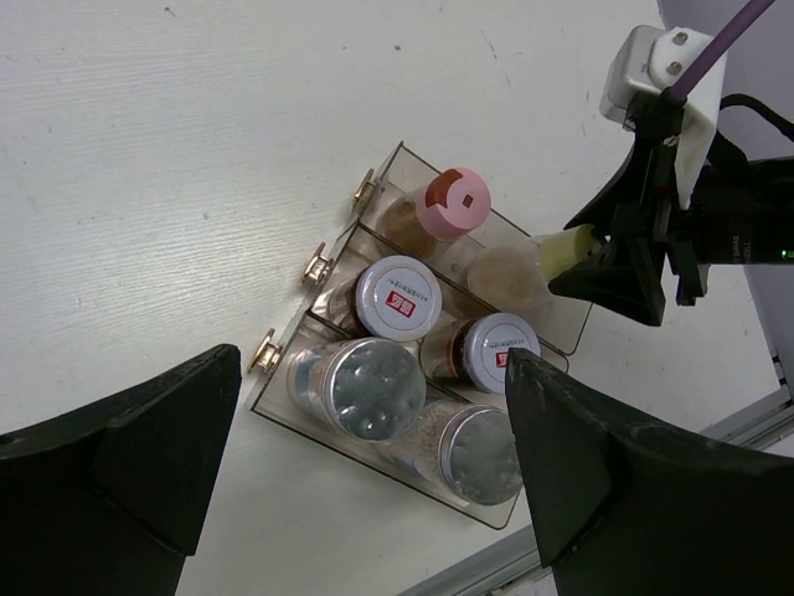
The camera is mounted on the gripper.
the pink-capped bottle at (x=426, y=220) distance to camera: 14.1 in
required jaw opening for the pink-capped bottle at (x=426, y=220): 1.8 in
